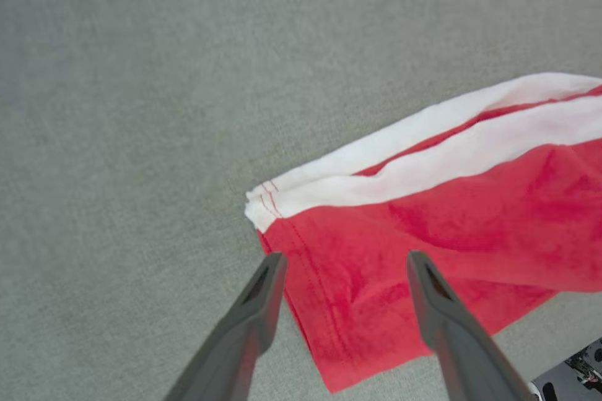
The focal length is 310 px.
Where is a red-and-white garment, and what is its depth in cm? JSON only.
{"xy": [501, 203], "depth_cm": 18.7}
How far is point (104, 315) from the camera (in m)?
0.164
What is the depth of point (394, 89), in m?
0.188
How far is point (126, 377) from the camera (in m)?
0.165
